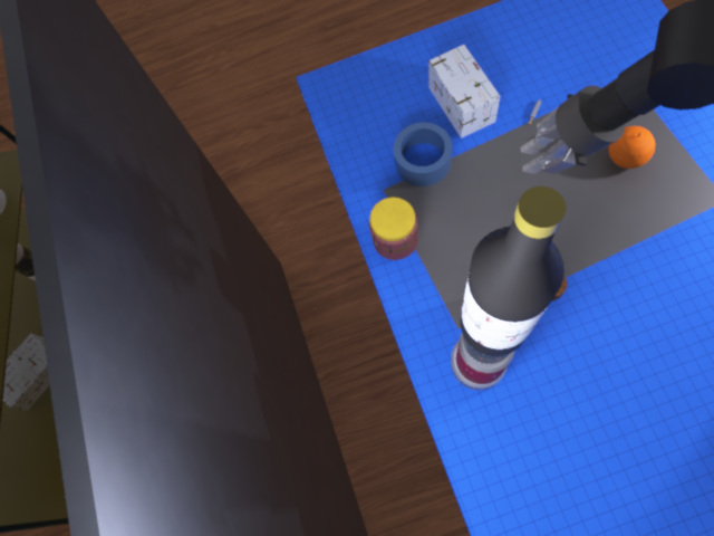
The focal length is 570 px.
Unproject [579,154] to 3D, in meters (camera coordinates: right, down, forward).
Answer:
(0.275, -0.140, 0.702)

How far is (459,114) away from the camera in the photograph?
0.990m

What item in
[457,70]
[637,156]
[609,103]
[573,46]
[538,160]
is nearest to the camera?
[609,103]

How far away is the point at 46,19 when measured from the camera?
0.636 m

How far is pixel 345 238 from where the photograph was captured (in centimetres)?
192.8

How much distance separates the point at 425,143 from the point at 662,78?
512 mm

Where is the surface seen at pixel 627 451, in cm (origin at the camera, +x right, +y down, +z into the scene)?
(39.4, 26.7, 82.9)

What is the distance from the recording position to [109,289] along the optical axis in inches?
21.38

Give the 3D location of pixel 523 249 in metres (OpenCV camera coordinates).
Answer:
(0.118, -0.013, 0.401)

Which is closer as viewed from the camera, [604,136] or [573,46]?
[604,136]

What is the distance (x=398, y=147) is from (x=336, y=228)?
0.966 m

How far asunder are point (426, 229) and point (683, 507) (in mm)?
557

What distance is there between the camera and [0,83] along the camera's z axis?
7.739ft

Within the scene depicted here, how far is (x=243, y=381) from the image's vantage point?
899 mm

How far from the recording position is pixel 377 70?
3.652 feet

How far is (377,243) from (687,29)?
0.511 m

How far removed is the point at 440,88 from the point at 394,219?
0.292 m

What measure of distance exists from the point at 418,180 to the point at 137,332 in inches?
22.81

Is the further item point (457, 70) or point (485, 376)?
point (457, 70)

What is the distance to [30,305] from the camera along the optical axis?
4.697 ft

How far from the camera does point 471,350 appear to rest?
0.724 meters

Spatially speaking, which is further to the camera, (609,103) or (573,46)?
(573,46)

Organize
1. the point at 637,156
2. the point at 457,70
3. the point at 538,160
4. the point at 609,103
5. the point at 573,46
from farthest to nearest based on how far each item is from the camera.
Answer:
the point at 573,46 > the point at 457,70 > the point at 637,156 > the point at 538,160 > the point at 609,103
